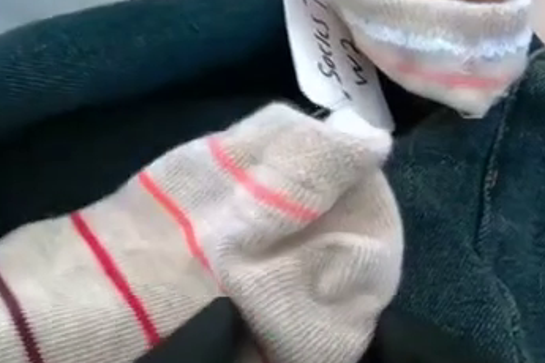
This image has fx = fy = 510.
Using the camera on my hand, how far up or down is the paper tag at (327, 46) from where I point? Use a full sentence. -> Viewed through the wrist-mounted camera, the paper tag at (327, 46) is displaced vertically from the gripper's boresight by 5.9 cm up.
Quick check: fingertips to the paper tag at (327, 46), along the approach axis, how far? Use a full sentence. -> The forward offset of the paper tag at (327, 46) from the gripper's fingertips along the gripper's pointing direction is 4.6 cm.
What lateral offset do the fingertips have to make up to be aligned with the paper tag at (327, 46)? Use a full sentence. -> The sideways correction needed to align the end effector with the paper tag at (327, 46) is 0.8 cm right.
